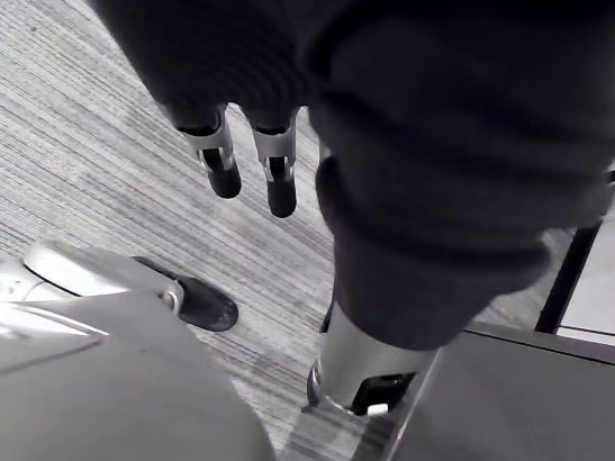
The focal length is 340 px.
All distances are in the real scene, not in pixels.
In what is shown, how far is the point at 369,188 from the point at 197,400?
9.8cm

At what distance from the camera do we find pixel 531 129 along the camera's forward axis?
0.165 feet

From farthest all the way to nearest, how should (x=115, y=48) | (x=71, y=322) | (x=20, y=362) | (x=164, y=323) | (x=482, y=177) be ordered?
(x=115, y=48)
(x=164, y=323)
(x=71, y=322)
(x=20, y=362)
(x=482, y=177)

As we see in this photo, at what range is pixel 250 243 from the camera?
610mm

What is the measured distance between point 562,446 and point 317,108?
34.7 cm

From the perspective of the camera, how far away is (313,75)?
65 millimetres

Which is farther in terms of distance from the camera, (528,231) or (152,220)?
(152,220)

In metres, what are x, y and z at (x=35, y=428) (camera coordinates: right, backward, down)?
(-0.061, -0.077, 0.045)

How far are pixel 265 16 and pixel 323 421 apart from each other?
2.297ft

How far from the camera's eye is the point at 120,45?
9.2 cm

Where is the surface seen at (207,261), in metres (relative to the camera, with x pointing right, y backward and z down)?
(-0.169, -0.587, 0.054)

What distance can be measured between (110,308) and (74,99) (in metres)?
0.490

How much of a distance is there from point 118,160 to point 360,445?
0.677 meters

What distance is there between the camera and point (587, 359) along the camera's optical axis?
283 millimetres

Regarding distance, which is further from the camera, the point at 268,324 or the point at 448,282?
the point at 268,324

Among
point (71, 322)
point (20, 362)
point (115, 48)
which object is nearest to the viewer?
point (20, 362)

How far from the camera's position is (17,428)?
75 mm

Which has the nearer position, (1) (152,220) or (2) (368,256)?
(2) (368,256)

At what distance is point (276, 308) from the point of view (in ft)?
2.033

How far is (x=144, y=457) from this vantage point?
0.270 feet

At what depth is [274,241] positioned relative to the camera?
624 mm

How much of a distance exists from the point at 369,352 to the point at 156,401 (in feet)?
0.225

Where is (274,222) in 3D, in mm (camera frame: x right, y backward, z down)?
(-59, -626, -13)
